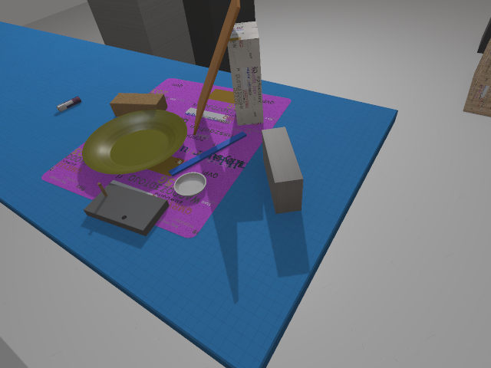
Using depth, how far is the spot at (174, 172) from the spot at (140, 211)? ~0.092 m
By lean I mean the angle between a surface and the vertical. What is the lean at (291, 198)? ~0°
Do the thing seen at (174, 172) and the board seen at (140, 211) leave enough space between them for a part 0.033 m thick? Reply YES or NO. YES
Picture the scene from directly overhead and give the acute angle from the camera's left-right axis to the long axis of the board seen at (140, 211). ~23°
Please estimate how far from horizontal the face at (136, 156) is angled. ~0°
